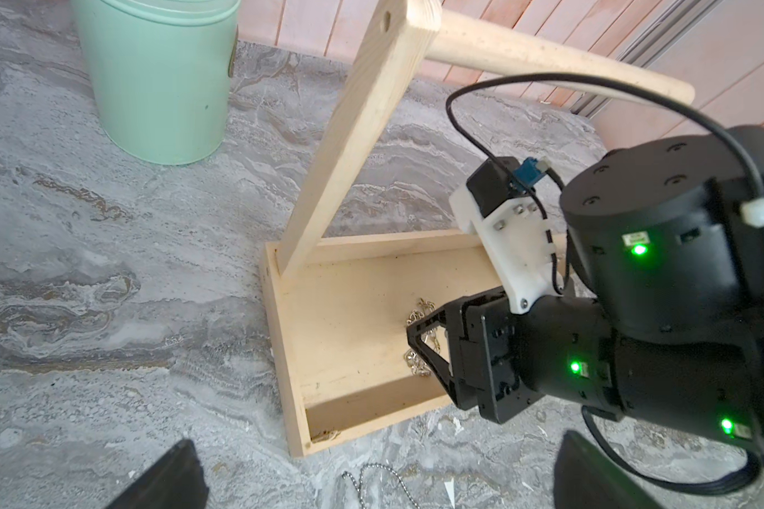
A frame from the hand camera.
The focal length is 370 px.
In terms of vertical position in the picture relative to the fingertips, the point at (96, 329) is further up.
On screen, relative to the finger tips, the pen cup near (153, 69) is higher.
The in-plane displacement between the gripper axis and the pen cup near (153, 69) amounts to 15 cm to the left and 7 cm up.
